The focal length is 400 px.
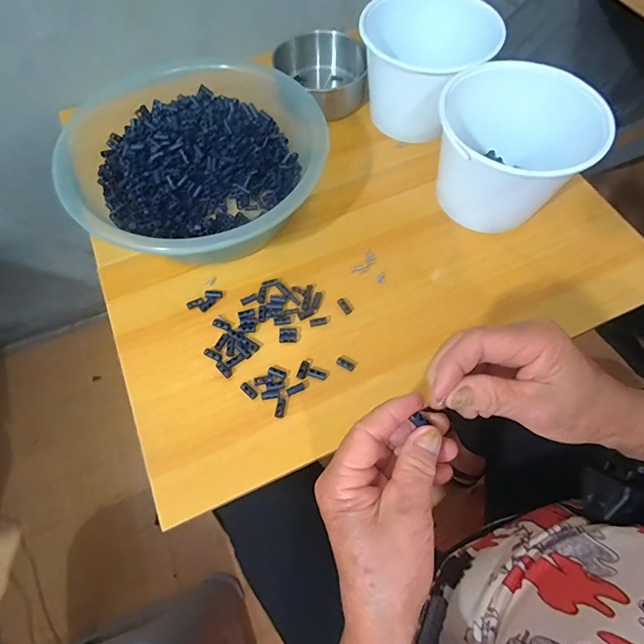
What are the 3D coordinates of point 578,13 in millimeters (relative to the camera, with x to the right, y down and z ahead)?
(476, -573, 744)

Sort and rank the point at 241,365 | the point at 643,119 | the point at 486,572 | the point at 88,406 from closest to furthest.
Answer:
the point at 486,572, the point at 241,365, the point at 88,406, the point at 643,119

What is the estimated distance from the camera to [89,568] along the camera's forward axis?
76.3 cm

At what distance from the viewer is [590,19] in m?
0.766

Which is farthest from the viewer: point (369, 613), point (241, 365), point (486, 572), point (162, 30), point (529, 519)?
point (162, 30)

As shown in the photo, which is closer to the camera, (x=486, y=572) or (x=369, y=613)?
(x=369, y=613)

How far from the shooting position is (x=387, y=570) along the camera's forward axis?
0.207 m

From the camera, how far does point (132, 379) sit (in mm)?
393

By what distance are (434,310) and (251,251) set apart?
0.218m

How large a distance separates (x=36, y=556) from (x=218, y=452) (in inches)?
25.86

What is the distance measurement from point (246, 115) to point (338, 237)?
18.7 centimetres

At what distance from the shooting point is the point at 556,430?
22.9 cm

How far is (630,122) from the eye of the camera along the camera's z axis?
3.277 feet

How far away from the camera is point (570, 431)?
229mm

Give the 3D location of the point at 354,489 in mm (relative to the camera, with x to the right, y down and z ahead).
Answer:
(19, 94, 226)

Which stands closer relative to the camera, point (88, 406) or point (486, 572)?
point (486, 572)

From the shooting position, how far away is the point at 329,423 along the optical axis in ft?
1.240

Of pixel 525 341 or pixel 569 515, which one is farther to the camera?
pixel 569 515

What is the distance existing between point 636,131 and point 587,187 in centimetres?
74.3

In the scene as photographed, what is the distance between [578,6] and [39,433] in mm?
1332

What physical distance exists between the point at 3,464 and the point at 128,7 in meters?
0.960

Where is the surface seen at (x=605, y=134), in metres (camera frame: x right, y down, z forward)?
(0.270, -0.179, 0.382)

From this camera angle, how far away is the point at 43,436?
2.730 ft
